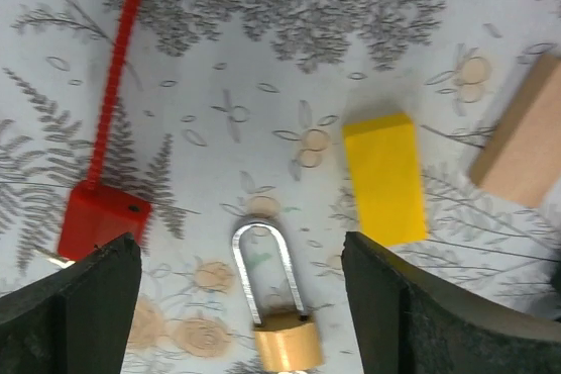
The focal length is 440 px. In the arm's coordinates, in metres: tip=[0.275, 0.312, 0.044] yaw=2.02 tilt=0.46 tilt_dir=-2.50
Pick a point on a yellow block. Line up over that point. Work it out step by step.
Yellow block: at (386, 179)
Where the gripper would land: (251, 194)
Gap right in the image ≈ 0.052 m
Gap up in the image ≈ 0.014 m
Image right, in the arm's axes = (cos(yaw), sin(yaw)) = (cos(2.02), sin(2.02)) = (-0.434, 0.901)
Image up, in the arm's axes = (-sin(yaw), cos(yaw)) = (-0.901, -0.434)
Move = gap right × image right + gap up × image up = 0.052 × (-0.434, 0.901) + 0.014 × (-0.901, -0.434) = (-0.035, 0.041) m
New position = tip + move = (0.275, 0.312) + (-0.035, 0.041) = (0.240, 0.353) m
Distance to move = √((-0.035)² + 0.041²) = 0.054 m
Lined up already (within 0.02 m)? 0.054 ≥ 0.02, so no
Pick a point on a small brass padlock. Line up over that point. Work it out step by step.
Small brass padlock: at (277, 317)
Where the gripper would land: (251, 194)
Gap right in the image ≈ 0.013 m
Gap up in the image ≈ -0.063 m
Image right, in the arm's axes = (cos(yaw), sin(yaw)) = (cos(2.02), sin(2.02)) = (-0.434, 0.901)
Image up, in the arm's axes = (-sin(yaw), cos(yaw)) = (-0.901, -0.434)
Move = gap right × image right + gap up × image up = 0.013 × (-0.434, 0.901) + (-0.063) × (-0.901, -0.434) = (0.051, 0.039) m
New position = tip + move = (0.275, 0.312) + (0.051, 0.039) = (0.326, 0.351) m
Distance to move = √(0.051² + 0.039²) = 0.064 m
Lined up already (within 0.02 m)? 0.064 ≥ 0.02, so no
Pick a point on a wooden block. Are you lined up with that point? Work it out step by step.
Wooden block: at (543, 128)
Where the gripper would land: (251, 194)
Gap right in the image ≈ 0.103 m
Gap up in the image ≈ 0.035 m
Image right, in the arm's axes = (cos(yaw), sin(yaw)) = (cos(2.02), sin(2.02)) = (-0.434, 0.901)
Image up, in the arm's axes = (-sin(yaw), cos(yaw)) = (-0.901, -0.434)
Move = gap right × image right + gap up × image up = 0.103 × (-0.434, 0.901) + 0.035 × (-0.901, -0.434) = (-0.076, 0.078) m
New position = tip + move = (0.275, 0.312) + (-0.076, 0.078) = (0.199, 0.390) m
Distance to move = √((-0.076)² + 0.078²) = 0.109 m
Lined up (within 0.02 m)? 0.109 ≥ 0.02, so no
